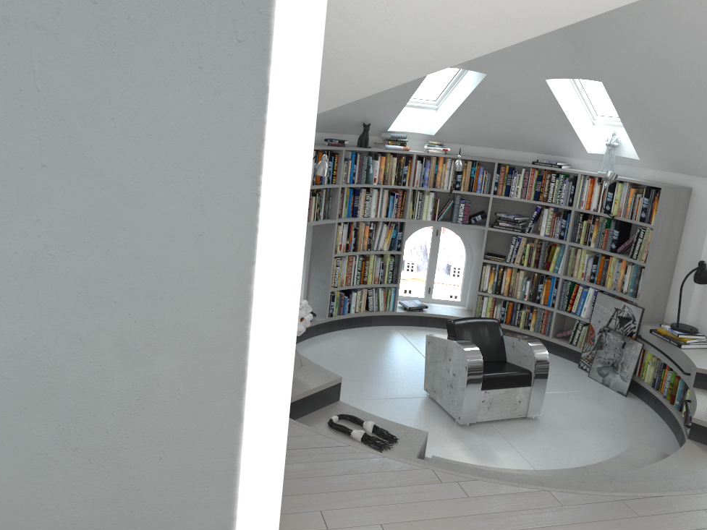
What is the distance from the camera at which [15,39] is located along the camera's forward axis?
1.75m

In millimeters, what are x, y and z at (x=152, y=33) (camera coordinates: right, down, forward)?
(-586, -675, 1842)

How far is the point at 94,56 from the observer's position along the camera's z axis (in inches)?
71.4

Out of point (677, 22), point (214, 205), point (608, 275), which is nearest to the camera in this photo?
point (214, 205)

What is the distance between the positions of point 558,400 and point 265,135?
193 inches

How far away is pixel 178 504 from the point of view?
2.26m

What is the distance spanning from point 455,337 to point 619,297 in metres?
2.12

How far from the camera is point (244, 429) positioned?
226 cm

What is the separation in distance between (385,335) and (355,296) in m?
0.55

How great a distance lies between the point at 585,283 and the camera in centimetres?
689

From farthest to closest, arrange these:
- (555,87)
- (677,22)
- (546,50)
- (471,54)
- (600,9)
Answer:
(555,87) > (546,50) > (677,22) > (471,54) > (600,9)

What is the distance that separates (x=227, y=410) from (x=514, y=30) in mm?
2218

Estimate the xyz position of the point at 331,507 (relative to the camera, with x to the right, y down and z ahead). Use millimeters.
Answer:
(-103, 1107, 2966)

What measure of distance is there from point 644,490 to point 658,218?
10.6 feet

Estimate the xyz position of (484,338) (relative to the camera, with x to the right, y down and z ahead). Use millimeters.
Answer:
(1179, 657, 5814)

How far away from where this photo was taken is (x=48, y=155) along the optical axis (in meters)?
1.85

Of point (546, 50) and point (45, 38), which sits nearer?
point (45, 38)

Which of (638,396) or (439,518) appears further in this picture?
(638,396)

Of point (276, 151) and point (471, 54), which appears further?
point (471, 54)

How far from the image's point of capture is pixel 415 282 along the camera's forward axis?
3433cm

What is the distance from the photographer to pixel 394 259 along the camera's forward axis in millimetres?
7437

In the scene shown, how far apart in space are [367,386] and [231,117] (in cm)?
427

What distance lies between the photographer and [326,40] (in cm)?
314
